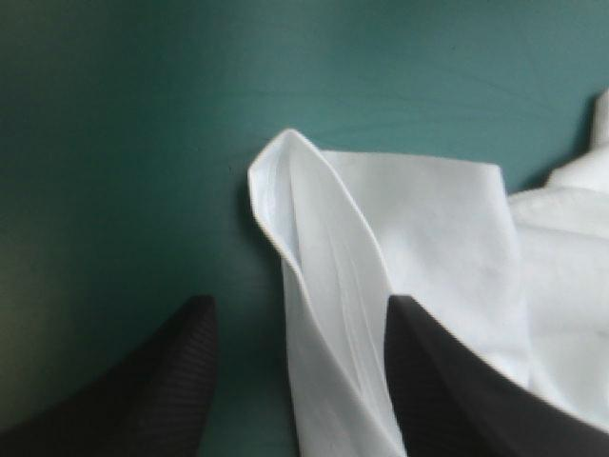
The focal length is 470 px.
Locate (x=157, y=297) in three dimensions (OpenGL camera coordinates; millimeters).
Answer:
(-50, -33, -166)

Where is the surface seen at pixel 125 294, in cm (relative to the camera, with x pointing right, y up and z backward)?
(-6.1, -3.1, -16.5)

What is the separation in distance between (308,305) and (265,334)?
1.9cm

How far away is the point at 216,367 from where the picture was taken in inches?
4.58

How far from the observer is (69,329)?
0.159 m

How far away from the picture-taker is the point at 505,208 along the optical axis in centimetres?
19.4

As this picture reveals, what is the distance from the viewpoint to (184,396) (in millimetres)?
90

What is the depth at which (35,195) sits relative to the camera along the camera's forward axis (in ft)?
0.537

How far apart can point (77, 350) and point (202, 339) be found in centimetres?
8.1

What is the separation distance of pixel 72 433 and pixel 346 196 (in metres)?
0.135

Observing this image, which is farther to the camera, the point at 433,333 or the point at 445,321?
the point at 445,321

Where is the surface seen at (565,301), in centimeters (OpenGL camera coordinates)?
(11.1, -4.0, -19.8)

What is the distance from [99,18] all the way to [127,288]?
101mm

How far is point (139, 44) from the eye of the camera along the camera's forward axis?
179 mm

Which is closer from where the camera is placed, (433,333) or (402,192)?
(433,333)

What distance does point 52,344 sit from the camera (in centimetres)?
15.8

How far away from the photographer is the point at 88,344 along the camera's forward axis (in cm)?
16.0

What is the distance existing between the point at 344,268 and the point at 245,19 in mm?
106

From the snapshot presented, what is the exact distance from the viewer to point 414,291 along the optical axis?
7.26 inches

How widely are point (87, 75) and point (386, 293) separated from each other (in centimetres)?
13.8
